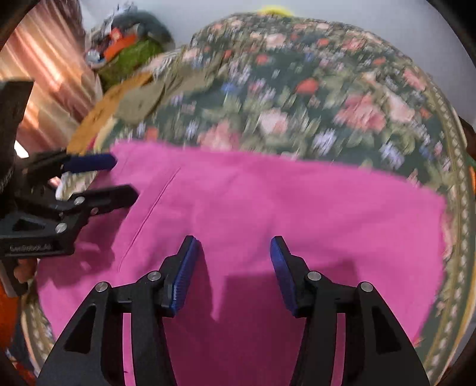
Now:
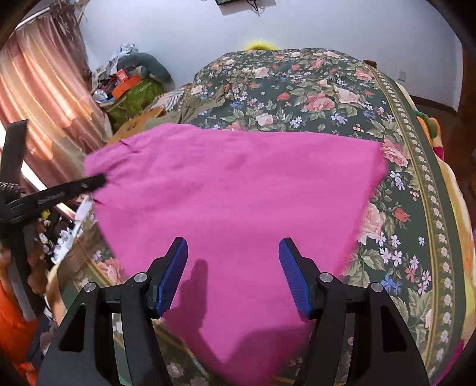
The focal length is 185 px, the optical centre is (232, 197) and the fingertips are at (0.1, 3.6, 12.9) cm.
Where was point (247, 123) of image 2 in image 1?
[243, 125]
